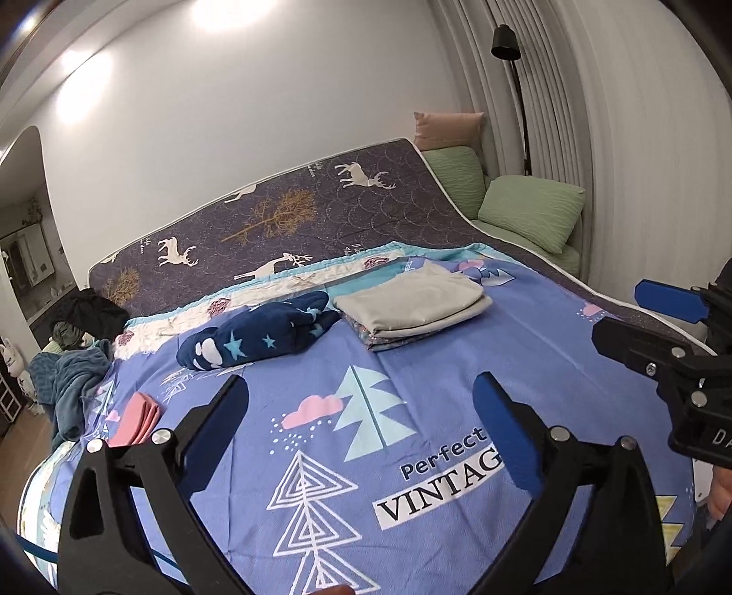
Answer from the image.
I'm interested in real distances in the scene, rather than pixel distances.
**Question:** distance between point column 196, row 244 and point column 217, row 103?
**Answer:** That's roughly 77.7 centimetres.

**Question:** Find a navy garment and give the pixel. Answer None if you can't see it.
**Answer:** column 256, row 332

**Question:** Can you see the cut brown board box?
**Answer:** nope

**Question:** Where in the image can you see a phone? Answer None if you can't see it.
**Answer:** None

